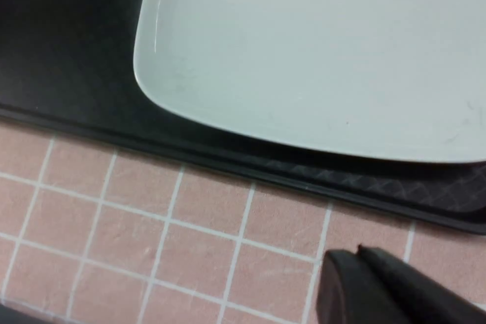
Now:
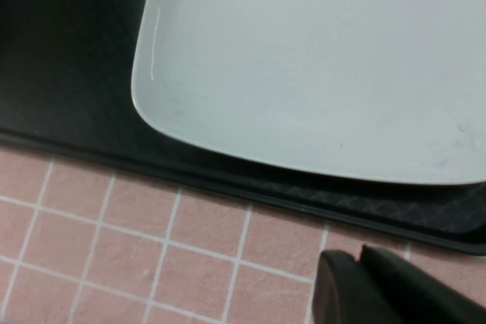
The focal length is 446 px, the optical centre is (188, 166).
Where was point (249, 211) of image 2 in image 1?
[252, 190]
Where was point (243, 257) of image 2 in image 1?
[245, 235]
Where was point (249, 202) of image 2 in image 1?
[252, 181]
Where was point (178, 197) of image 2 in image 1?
[180, 175]
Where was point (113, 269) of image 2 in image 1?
[114, 247]
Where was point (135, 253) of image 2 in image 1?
[136, 231]
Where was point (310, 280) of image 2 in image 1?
[312, 260]
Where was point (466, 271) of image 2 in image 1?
[471, 251]
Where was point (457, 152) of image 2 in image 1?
[465, 130]
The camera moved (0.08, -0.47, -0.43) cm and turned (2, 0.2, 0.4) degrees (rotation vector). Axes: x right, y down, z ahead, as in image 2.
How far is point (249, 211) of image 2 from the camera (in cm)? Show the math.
Match in image 1: (252, 190)
Lens distortion: small
Corrected for the turn = (252, 190) rotated by (-2, -0.2, -0.4) degrees = (251, 205)
Shift in y = 205 − 211 = -6 px, too small to triangulate
Depth by eye ≈ 29.6 cm
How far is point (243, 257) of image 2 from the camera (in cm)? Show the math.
Match in image 1: (245, 235)
Lens distortion: small
Corrected for the turn = (245, 235) rotated by (-2, -0.2, -0.4) degrees = (244, 251)
Shift in y = 251 − 257 = -6 px, too small to triangulate
Depth by eye ≈ 29.2 cm
